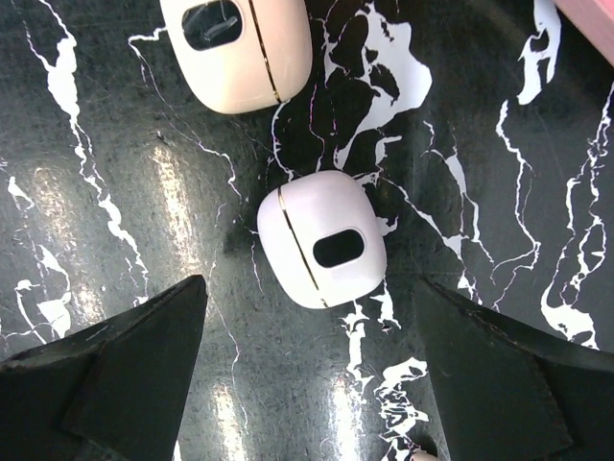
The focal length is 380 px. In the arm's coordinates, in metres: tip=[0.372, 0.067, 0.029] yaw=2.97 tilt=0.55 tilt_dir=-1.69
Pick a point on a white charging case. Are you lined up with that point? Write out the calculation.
White charging case: at (318, 230)
Spot straight below the gripper: (306, 283)
Gap right in the picture: about 0.005 m
Gap up in the picture: about 0.023 m
Picture right, in the arm's axes = (cos(yaw), sin(yaw)) = (cos(2.97), sin(2.97)) = (-0.985, 0.171)
Picture up, in the arm's axes = (-sin(yaw), cos(yaw)) = (-0.171, -0.985)
Move = gap right * picture right + gap up * picture up = 0.005 * (-0.985, 0.171) + 0.023 * (-0.171, -0.985) = (-0.009, -0.022) m
Goal = tip + move = (0.372, 0.067) + (-0.009, -0.022) = (0.363, 0.045) m
Distance to move = sqrt((-0.009)^2 + (-0.022)^2) = 0.024 m
Lined up (within 0.02 m)? 0.024 >= 0.02, so no
